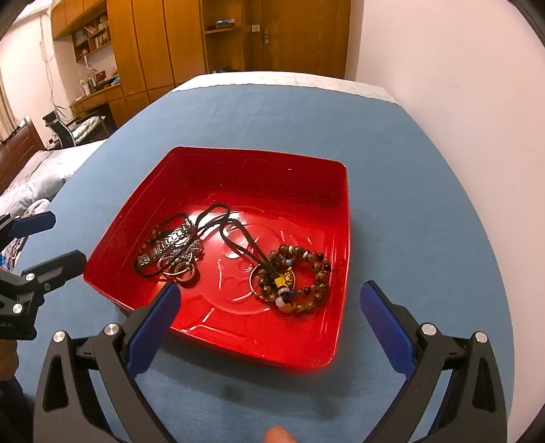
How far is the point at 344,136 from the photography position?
443 mm

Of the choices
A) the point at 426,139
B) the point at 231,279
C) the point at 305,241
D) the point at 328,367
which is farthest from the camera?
the point at 426,139

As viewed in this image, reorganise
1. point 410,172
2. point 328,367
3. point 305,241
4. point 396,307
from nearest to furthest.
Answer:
point 396,307 → point 328,367 → point 305,241 → point 410,172

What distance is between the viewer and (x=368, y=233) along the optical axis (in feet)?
0.895

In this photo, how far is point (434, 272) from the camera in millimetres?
230

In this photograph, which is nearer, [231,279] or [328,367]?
[328,367]

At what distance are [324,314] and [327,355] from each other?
0.224ft

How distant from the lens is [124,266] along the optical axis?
222 millimetres

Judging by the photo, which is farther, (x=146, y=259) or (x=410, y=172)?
(x=410, y=172)

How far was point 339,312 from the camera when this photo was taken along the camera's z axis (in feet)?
0.486

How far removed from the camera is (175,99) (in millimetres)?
666

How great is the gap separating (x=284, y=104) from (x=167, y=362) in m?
0.635

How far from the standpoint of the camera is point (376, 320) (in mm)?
86

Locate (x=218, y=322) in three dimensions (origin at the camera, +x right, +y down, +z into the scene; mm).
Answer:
(-55, 103, 201)

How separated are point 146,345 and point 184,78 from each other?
2.304 m

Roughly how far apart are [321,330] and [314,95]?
0.697 metres

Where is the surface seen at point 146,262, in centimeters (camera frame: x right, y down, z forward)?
(-15.9, 5.1, 23.9)

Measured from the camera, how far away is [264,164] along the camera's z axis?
285 mm

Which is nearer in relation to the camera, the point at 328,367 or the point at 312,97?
the point at 328,367

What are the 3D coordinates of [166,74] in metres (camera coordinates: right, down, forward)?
(-1.048, -1.464, 1.628)

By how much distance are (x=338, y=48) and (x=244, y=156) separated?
2.409 meters

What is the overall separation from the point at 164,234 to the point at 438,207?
1.454ft

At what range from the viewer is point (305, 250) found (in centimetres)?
23.5
